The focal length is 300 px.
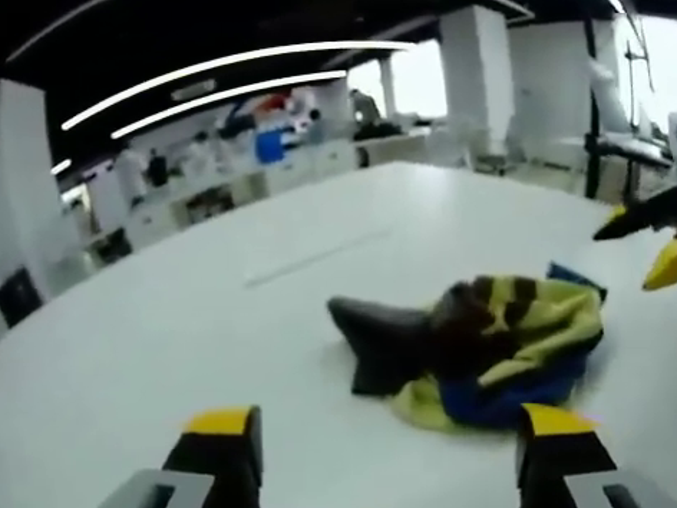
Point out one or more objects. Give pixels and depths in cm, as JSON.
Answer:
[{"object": "garment", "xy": [489, 345], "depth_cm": 19.5}, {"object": "white table", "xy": [174, 345], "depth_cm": 36.4}]

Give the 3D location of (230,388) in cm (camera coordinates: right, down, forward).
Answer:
(-11.5, 13.2, 27.5)

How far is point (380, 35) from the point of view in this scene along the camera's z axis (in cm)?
457.8

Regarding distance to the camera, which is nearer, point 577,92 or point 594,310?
point 594,310

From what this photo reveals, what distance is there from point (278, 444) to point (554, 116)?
16.248 ft

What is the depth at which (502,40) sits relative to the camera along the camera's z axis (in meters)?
3.209

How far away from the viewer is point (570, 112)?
3081 millimetres

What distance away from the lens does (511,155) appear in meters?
3.085

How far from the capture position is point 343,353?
0.957 feet

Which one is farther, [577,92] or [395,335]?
[577,92]

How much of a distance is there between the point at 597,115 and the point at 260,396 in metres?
1.053

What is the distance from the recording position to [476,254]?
41.4cm

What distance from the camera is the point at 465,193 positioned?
699 millimetres

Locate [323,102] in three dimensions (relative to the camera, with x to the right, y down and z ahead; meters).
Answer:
(-0.405, -3.147, 5.816)

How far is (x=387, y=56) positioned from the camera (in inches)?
205.16

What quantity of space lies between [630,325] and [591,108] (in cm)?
78.8

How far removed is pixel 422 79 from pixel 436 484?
5886 mm

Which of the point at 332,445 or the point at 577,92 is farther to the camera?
the point at 577,92
